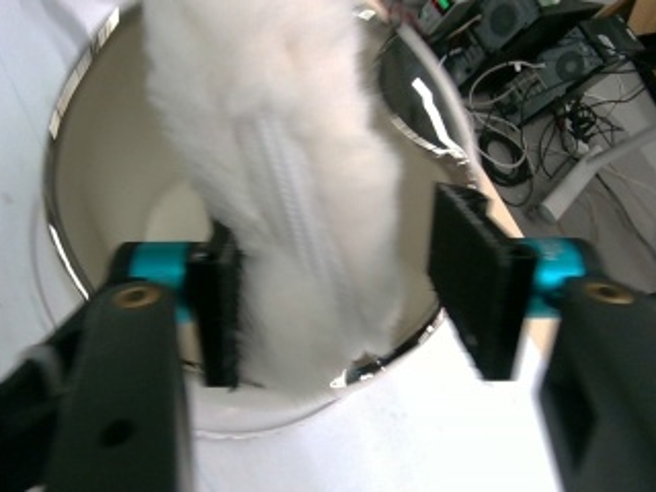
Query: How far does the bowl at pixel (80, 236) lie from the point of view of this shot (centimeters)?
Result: Depth: 12 cm.
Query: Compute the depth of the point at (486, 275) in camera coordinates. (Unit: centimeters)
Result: Maybe 8 cm.
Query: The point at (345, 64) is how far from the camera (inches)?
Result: 3 in, roughly.
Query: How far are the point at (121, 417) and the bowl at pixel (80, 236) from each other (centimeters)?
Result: 9 cm or so.
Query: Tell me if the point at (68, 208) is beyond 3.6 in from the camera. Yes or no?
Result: yes
